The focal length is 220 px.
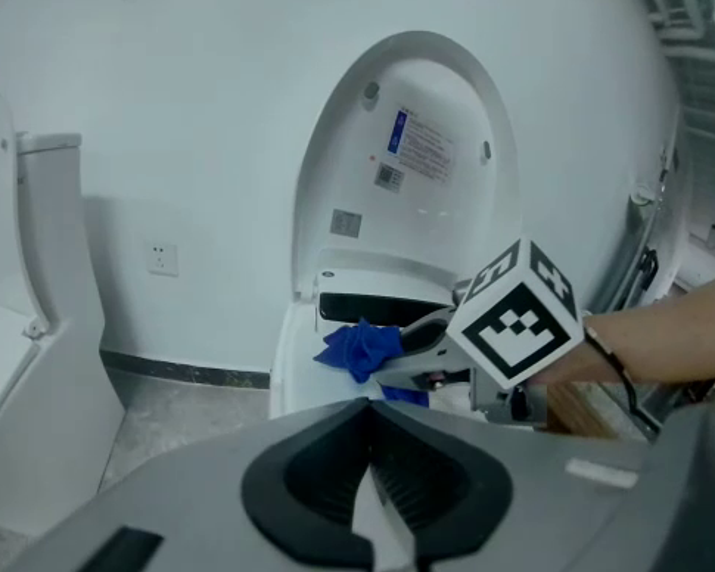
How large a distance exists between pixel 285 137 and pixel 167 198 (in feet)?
0.955

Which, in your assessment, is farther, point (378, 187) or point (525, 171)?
point (525, 171)

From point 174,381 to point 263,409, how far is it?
1.079 feet

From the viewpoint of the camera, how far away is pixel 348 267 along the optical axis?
0.405 m

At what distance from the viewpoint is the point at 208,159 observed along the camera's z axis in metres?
0.377

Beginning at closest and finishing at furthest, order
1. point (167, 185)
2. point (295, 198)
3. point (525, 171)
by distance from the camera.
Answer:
point (295, 198)
point (167, 185)
point (525, 171)

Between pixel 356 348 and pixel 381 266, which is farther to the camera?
pixel 381 266

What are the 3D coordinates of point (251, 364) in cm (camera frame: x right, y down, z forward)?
(-33.6, 24.9, 64.3)

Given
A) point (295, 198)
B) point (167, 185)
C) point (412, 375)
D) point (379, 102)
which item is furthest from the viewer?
point (167, 185)

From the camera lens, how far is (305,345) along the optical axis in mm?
303

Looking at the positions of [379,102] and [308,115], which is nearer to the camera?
[379,102]

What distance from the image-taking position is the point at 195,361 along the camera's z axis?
592 millimetres

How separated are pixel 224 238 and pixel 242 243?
0.141ft

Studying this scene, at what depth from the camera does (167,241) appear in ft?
1.394

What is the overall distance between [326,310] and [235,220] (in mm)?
311

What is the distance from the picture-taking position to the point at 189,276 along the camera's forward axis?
476mm

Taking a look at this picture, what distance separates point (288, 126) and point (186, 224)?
30.9 centimetres

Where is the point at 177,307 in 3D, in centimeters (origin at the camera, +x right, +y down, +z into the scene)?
(-48.3, 5.6, 50.3)

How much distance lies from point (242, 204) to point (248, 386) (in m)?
0.591

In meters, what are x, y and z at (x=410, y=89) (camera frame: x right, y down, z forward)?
(0.097, -0.364, 0.328)

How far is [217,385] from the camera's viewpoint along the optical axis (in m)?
0.650

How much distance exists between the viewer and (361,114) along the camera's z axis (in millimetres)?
319

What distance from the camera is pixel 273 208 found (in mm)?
456
